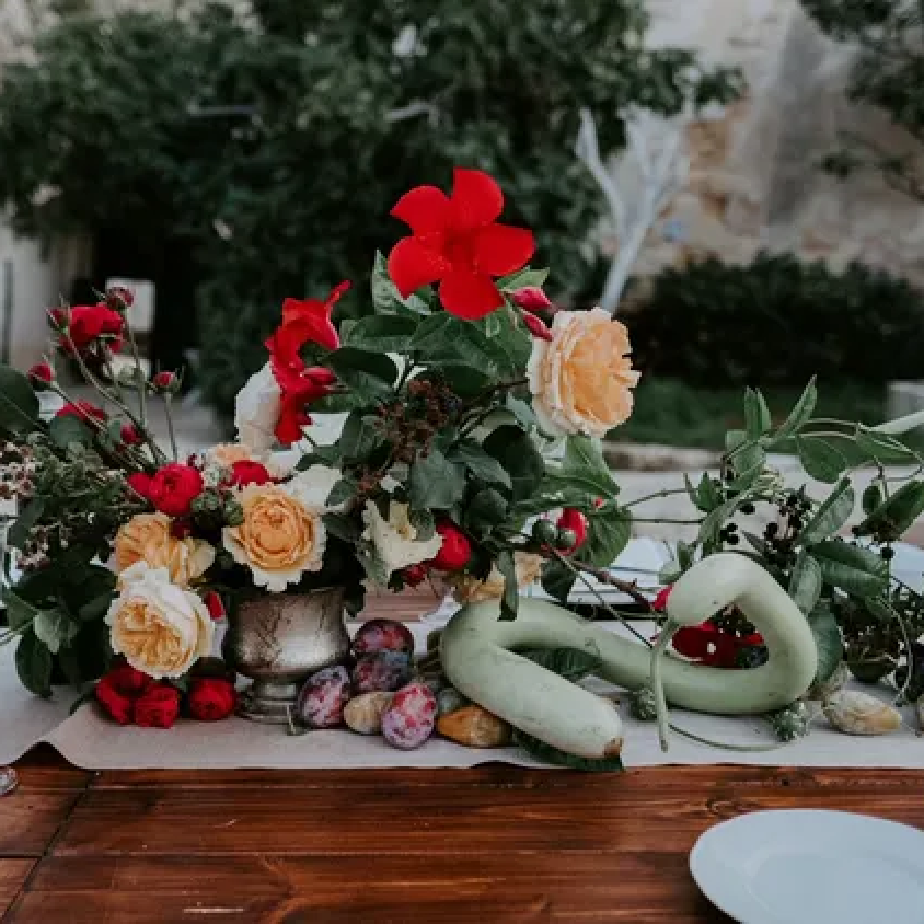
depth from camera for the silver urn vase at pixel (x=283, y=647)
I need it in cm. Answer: It's about 111.5 cm away.
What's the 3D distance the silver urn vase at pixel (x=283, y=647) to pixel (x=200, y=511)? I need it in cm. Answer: Straight line: 12.0 cm.
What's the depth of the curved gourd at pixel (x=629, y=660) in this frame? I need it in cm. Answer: Roughly 113.4 cm.
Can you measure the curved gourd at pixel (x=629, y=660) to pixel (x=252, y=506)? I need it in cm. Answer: I'd say 28.6 cm.
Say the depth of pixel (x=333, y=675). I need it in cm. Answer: Roughly 110.7 cm.
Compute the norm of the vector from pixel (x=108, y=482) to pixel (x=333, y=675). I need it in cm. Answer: I get 19.9 cm.
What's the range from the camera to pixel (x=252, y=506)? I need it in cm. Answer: Roughly 106.2 cm.
